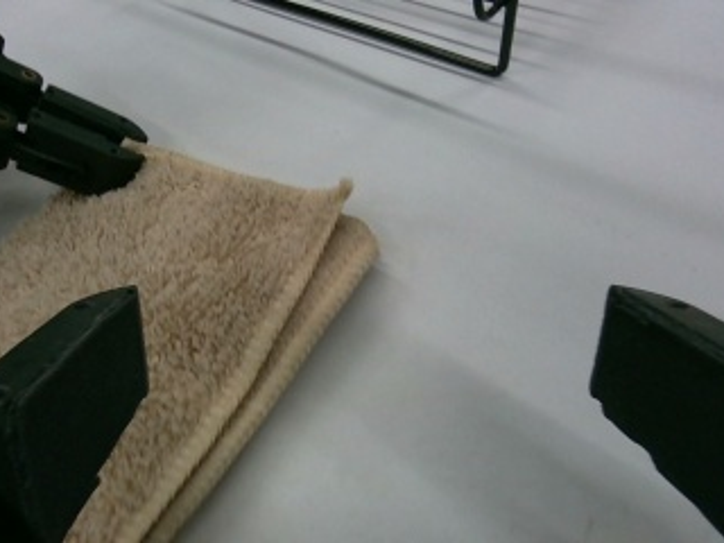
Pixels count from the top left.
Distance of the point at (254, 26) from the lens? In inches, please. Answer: around 9.9in
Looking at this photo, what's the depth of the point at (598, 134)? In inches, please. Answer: around 7.2in
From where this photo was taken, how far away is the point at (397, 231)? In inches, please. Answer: around 6.8in
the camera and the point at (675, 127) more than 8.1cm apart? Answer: yes
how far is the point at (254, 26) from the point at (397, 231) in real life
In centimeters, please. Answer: around 15.6cm
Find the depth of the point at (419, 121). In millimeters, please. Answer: around 199mm
